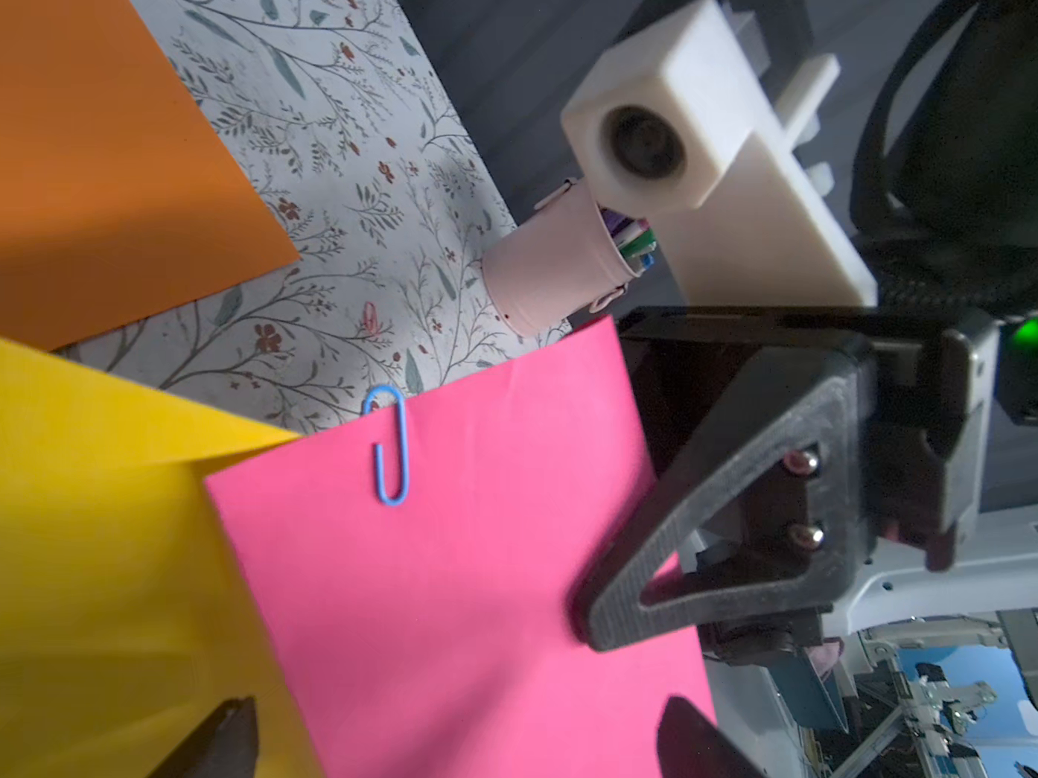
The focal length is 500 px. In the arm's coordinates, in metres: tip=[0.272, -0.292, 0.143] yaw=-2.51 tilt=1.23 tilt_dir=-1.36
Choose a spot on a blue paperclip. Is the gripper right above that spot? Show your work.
Blue paperclip: at (390, 444)
Going straight down, the gripper lands at: (410, 726)
Gap right in the image ≈ -0.026 m
Gap up in the image ≈ 0.044 m
Image right, in the arm's axes = (cos(yaw), sin(yaw)) = (cos(-2.51), sin(-2.51)) = (-0.807, -0.590)
Image up, in the arm's axes = (-sin(yaw), cos(yaw)) = (0.590, -0.807)
Move = gap right × image right + gap up × image up = -0.026 × (-0.807, -0.590) + 0.044 × (0.590, -0.807) = (0.047, -0.020) m
Target = tip + move = (0.272, -0.292) + (0.047, -0.020) = (0.319, -0.312) m
Distance to move = √(0.047² + (-0.020)²) = 0.051 m
Lined up (within 0.02 m)? 0.051 ≥ 0.02, so no
